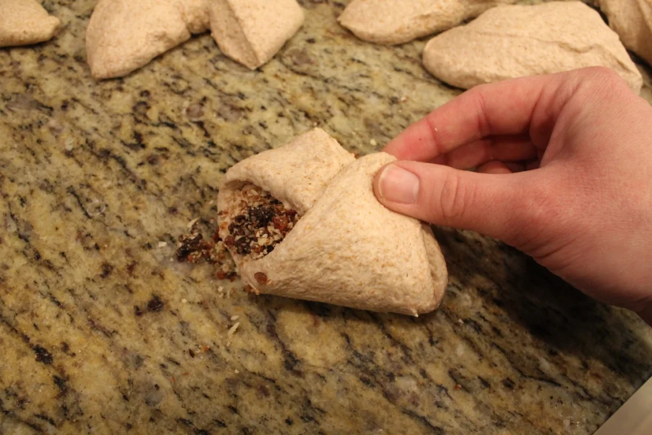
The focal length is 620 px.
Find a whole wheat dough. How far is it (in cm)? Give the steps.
Pixel: (337, 232)
Opposite edges: (237, 164), (439, 302)
Apparent size = √((439 − 237)² + (302 − 164)²) = 245 px
True size ≈ 9.0 cm
Distance = focal length × true size ÷ apparent size = 620 × 9.0 ÷ 245 = 22.8 cm
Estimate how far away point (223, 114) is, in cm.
30.2
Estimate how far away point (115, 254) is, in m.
0.268
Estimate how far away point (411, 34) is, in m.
0.321
